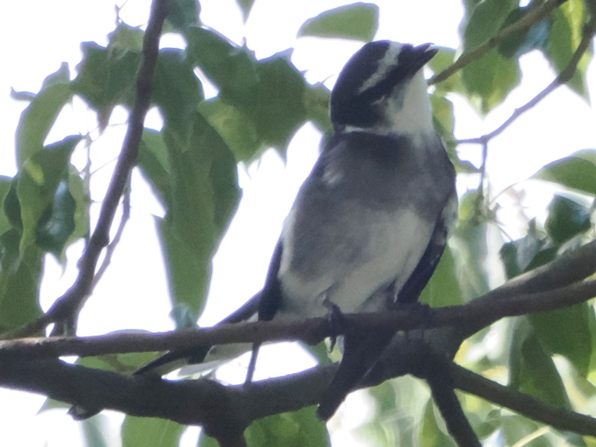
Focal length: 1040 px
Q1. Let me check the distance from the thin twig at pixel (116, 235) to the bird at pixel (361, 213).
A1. 8.2 cm

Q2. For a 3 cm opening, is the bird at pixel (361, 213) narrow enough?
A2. No

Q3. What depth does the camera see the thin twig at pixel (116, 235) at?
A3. 28.3 cm

